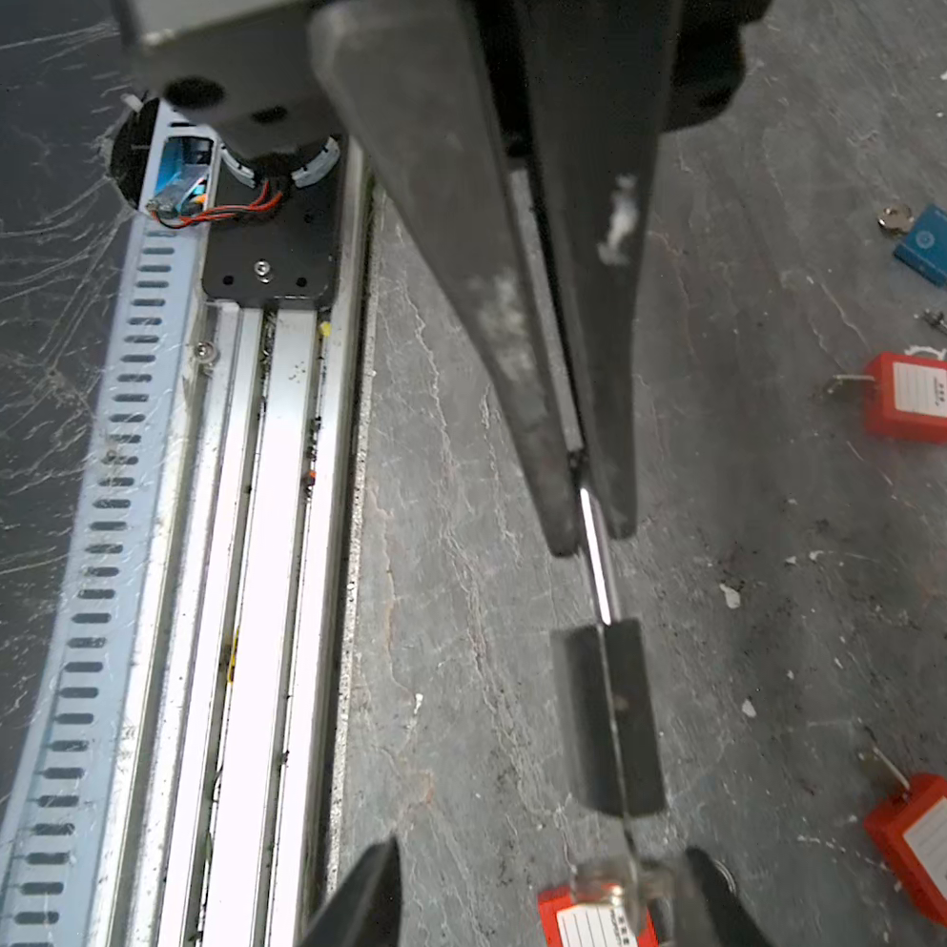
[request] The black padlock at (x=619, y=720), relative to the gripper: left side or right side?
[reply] I'd say right.
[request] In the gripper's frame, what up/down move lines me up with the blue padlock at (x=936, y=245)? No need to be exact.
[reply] It's 5 cm up in the gripper's frame.
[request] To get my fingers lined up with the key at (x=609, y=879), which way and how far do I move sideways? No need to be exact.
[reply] Around 3 cm right.
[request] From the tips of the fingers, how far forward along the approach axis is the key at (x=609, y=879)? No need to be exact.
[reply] I'd say 12 cm.
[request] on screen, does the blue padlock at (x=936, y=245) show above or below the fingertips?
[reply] In the image, the blue padlock at (x=936, y=245) is above the fingertips.
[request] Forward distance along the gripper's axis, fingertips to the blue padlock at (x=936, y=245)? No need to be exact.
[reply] 34 cm in the pointing direction.
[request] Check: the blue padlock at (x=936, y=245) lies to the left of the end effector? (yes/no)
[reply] no
